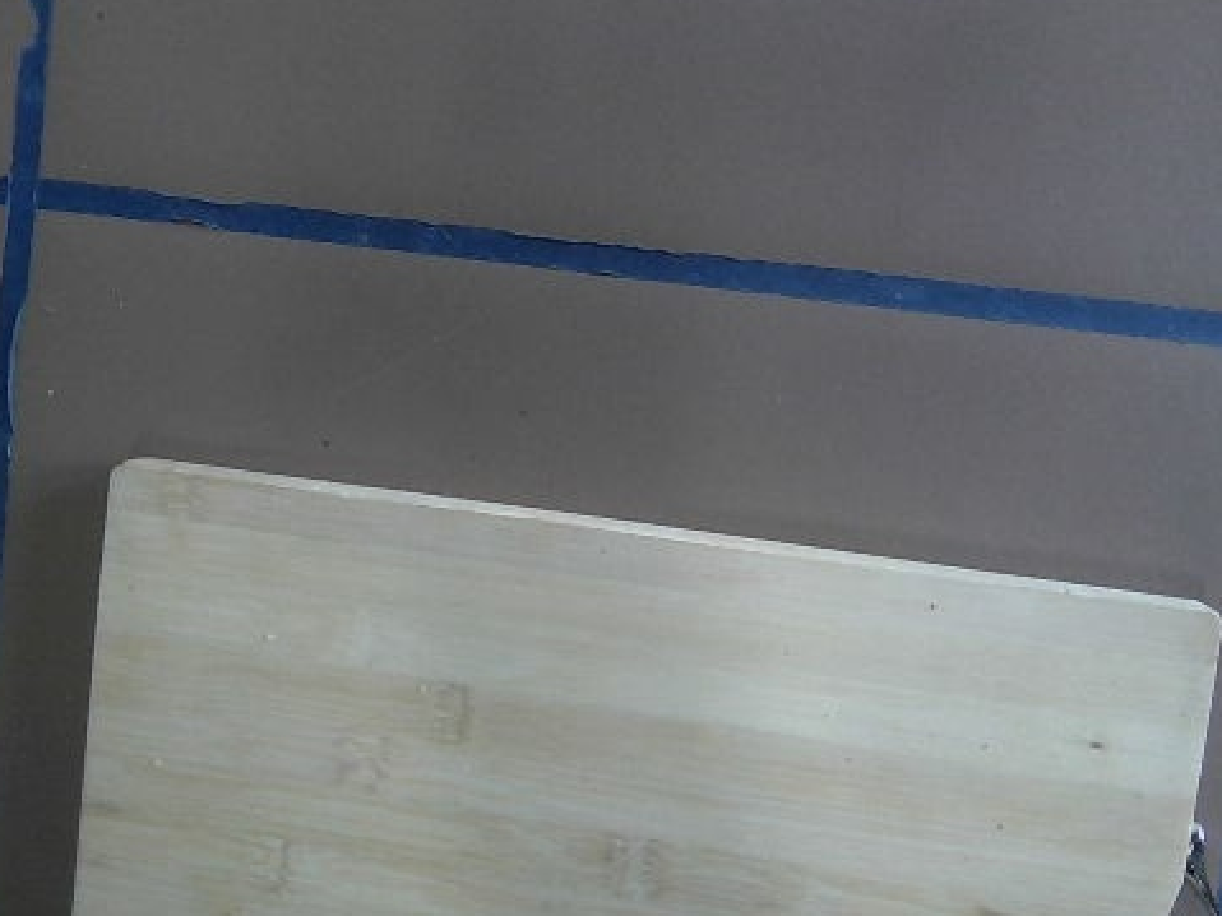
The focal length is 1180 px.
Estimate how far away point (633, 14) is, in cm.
35.7
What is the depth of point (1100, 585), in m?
0.35
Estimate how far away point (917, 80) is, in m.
0.35
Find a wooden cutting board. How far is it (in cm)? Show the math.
Location: (432, 756)
Opposite edges: (90, 739), (1185, 838)
Size in pixels = sqrt((1185 - 90)^2 + (838 - 739)^2) = 1099 px
Real size: about 33.1 cm
Depth = focal length * real size / size in pixels = 1180 * 33.1 / 1099 = 35.5 cm
